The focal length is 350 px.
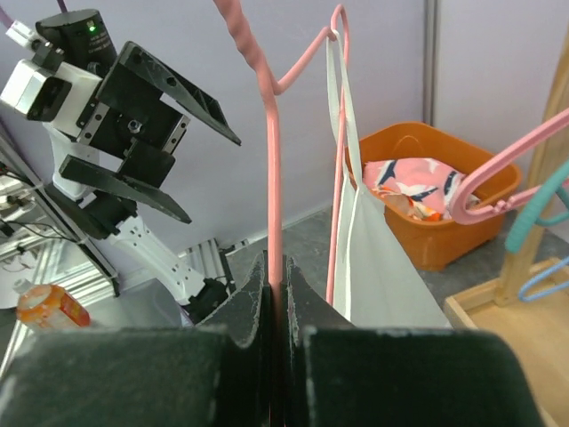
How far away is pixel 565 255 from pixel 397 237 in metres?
0.346

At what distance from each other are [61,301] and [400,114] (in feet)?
3.327

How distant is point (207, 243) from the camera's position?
1028 millimetres

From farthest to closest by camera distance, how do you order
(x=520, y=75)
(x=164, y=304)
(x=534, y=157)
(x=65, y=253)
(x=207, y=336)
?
(x=65, y=253) > (x=164, y=304) > (x=520, y=75) > (x=534, y=157) > (x=207, y=336)

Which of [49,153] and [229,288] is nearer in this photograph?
[49,153]

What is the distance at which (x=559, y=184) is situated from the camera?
29.0 centimetres

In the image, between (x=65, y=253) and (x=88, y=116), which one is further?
(x=65, y=253)

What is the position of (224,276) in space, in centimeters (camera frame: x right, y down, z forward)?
(-15.3, 16.2, 91.0)

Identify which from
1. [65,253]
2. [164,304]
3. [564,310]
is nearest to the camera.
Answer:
[564,310]

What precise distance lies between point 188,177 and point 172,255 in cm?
29.3

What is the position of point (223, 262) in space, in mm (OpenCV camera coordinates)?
(-163, 133, 957)

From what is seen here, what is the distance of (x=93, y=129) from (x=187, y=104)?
9.1 cm

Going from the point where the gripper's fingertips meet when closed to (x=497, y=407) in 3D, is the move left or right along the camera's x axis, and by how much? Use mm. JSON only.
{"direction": "right", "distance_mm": 21}

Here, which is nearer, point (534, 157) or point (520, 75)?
point (534, 157)

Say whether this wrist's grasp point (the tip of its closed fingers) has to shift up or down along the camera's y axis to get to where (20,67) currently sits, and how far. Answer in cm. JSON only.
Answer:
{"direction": "up", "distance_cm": 13.6}

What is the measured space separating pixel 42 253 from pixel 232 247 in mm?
727

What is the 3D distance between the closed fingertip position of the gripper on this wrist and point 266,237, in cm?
84.8

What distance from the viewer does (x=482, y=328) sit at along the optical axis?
25.40 inches

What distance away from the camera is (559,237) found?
75.6 cm

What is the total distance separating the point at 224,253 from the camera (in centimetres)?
99.6

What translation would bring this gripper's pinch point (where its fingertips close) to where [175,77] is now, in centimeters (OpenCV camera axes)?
(-9.9, -14.8, 17.4)

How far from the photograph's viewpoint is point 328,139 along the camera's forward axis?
978 millimetres

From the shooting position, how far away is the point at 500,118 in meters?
0.808

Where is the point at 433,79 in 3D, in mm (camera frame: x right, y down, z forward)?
(418, -374, 957)

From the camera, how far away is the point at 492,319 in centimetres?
65.2

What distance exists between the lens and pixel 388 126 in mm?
953

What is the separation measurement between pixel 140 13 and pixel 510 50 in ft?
2.478
